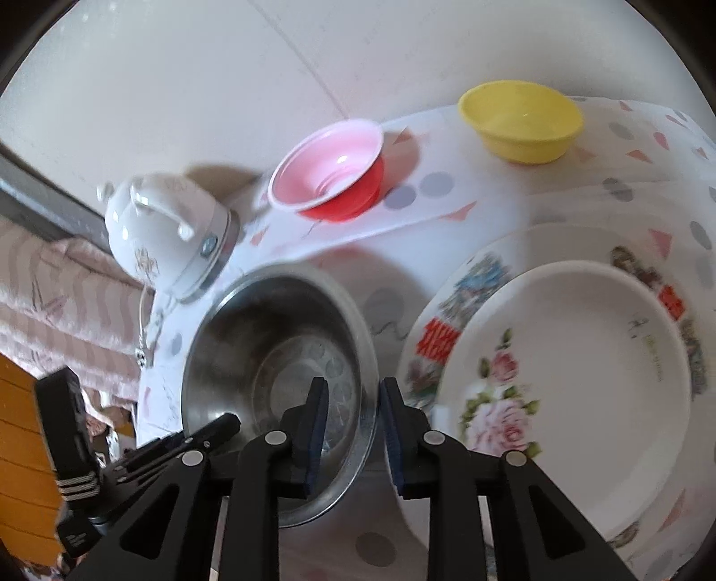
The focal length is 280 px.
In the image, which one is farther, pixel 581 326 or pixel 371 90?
pixel 371 90

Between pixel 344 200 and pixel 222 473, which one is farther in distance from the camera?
pixel 344 200

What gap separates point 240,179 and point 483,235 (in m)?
0.345

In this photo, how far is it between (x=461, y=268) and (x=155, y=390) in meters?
0.410

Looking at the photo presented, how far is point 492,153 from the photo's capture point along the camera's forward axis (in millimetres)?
191

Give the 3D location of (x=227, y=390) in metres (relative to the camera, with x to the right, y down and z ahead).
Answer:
(-0.097, 0.061, 0.194)

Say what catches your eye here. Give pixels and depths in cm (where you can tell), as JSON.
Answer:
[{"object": "striped cloth", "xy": [57, 290]}, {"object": "larger patterned plate", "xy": [470, 285], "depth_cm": 13.3}, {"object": "white floral plate", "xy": [582, 379], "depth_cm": 10.6}]

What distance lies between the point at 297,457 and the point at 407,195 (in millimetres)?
212

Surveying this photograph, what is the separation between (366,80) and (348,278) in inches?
9.26

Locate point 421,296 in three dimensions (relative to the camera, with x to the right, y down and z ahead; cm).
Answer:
(4.6, -1.1, 18.0)

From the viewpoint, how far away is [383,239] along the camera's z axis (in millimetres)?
212

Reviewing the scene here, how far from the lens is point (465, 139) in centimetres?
21.0

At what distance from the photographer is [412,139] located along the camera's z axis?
0.241 metres

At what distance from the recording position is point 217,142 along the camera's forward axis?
28.5 centimetres

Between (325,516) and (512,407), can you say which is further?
(325,516)

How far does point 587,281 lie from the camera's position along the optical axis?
0.340 feet

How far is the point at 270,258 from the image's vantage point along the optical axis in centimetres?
26.9

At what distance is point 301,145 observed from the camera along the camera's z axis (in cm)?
23.8
